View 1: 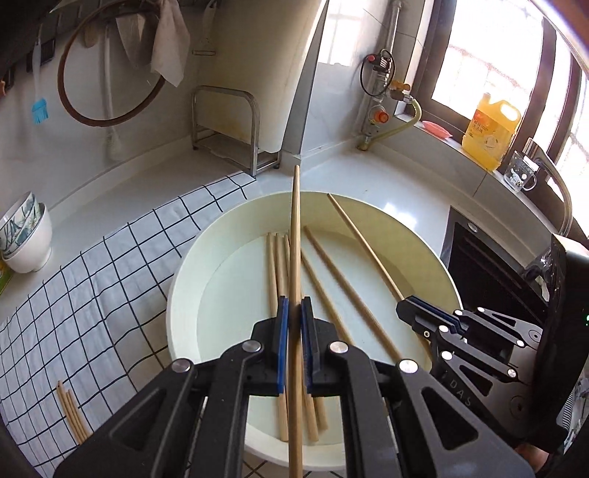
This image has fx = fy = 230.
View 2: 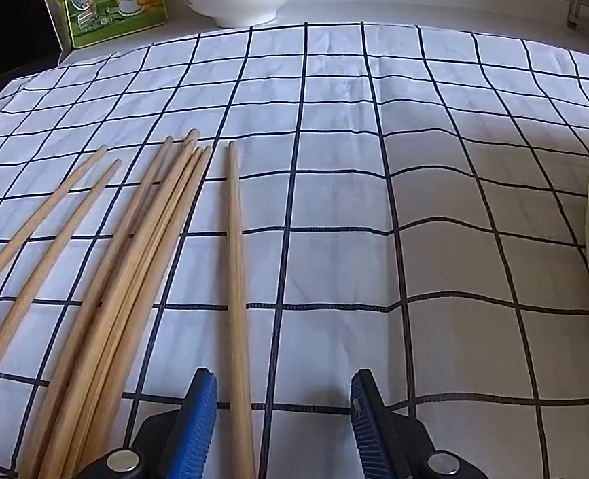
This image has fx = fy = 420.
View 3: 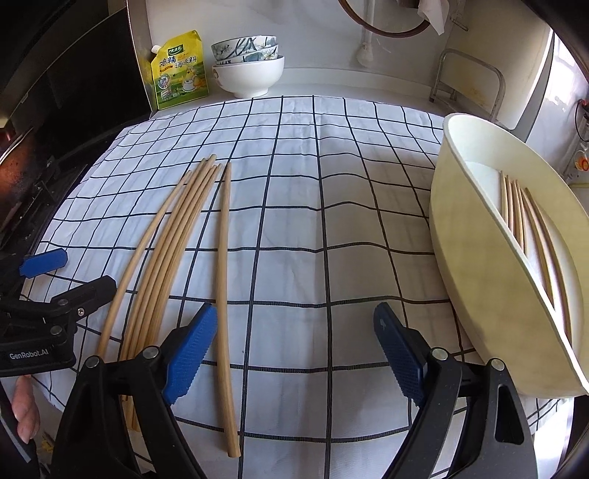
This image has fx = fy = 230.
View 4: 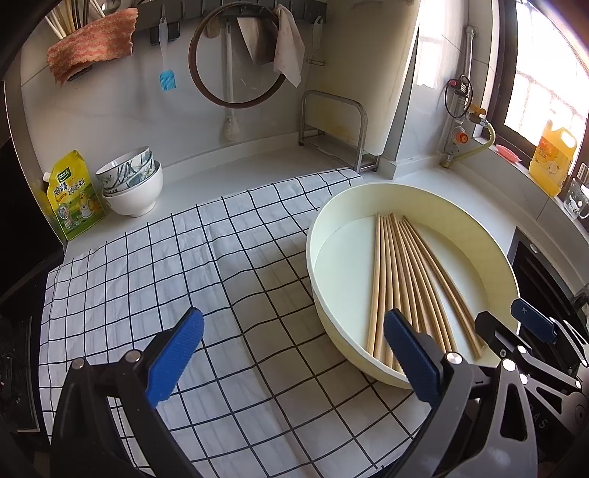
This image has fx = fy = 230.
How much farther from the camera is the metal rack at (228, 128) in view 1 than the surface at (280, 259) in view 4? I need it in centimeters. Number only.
7.8
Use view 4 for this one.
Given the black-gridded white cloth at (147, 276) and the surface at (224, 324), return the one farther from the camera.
black-gridded white cloth at (147, 276)
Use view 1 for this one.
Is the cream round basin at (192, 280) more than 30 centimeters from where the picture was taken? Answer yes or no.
No
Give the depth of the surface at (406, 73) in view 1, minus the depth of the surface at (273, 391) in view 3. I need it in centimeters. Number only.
31.8
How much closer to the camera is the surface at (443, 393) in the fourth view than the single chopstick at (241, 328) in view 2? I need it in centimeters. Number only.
10.0
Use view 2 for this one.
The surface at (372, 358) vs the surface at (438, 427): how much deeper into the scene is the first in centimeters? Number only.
2.3
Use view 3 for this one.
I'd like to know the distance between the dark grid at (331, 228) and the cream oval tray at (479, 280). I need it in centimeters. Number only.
10.6
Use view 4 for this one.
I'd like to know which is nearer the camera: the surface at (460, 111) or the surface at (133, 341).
surface at (133, 341)
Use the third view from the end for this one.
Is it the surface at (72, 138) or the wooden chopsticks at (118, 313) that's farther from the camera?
surface at (72, 138)
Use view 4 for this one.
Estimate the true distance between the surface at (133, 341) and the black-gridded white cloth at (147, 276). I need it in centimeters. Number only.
10.2
